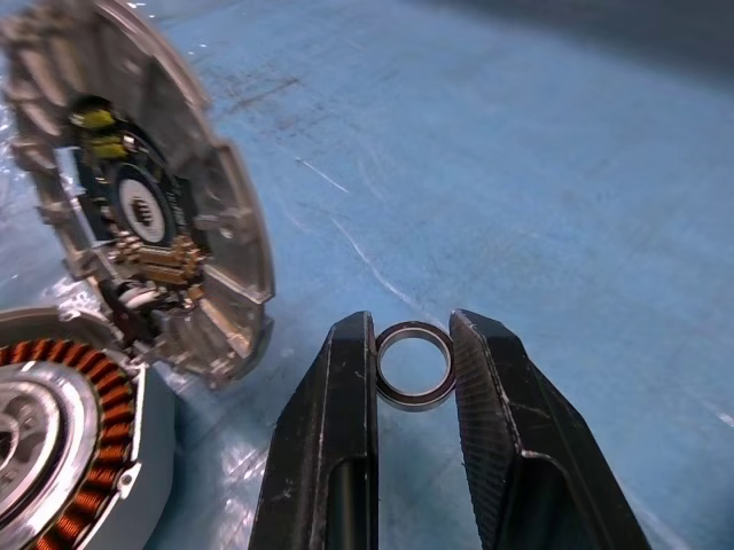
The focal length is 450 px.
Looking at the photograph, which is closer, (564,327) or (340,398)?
(340,398)

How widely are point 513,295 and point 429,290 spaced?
0.03 m

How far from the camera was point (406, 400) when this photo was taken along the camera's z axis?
0.10 m

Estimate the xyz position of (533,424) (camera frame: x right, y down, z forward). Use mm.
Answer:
(25, 21, 65)

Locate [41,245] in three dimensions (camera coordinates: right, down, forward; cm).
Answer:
(-15.8, -1.6, 22.0)

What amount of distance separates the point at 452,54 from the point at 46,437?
13.06 inches

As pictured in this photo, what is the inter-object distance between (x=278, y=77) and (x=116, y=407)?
0.874ft

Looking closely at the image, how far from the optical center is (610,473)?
2.37 inches

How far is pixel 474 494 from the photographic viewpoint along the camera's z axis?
0.262ft

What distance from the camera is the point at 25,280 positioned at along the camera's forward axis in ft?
0.68

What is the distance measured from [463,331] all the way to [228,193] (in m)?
0.05

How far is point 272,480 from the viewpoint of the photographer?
0.06 metres

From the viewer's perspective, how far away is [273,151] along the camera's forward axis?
0.847 ft

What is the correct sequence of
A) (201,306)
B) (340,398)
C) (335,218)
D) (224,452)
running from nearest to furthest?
1. (340,398)
2. (201,306)
3. (224,452)
4. (335,218)

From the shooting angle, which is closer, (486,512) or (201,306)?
(486,512)

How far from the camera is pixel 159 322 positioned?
0.399 ft

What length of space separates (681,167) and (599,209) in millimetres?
58

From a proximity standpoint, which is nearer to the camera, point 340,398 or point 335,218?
point 340,398

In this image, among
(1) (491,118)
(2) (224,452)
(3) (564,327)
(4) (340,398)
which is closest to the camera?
(4) (340,398)

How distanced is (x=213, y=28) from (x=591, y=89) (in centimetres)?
31.8

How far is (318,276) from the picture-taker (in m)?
0.19

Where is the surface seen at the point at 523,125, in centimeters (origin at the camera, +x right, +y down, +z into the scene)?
(9.3, -8.8, 26.1)

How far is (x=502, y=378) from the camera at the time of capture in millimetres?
73
